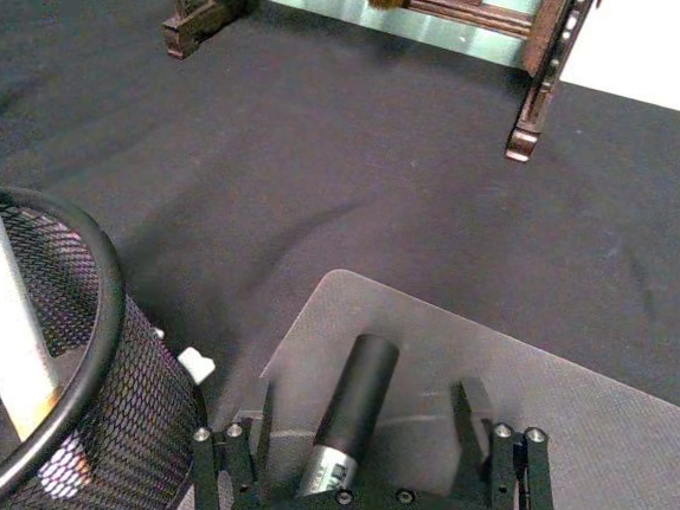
Query: What is the depth value of point (406, 473) in metres? Format: JSON
Result: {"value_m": 0.172}
Query: Distance, point (406, 473) to point (408, 32) in metres? Format: JSON
Result: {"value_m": 0.310}
Query: please estimate depth for point (161, 19)
Use metres. Format: JSON
Result: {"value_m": 0.368}
Query: Along the viewing direction, how far away is point (355, 343) in metres? Format: JSON
Result: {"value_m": 0.187}
Query: Next, the distance between point (161, 19) and point (26, 141). Use metres. Format: JSON
Result: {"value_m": 0.155}
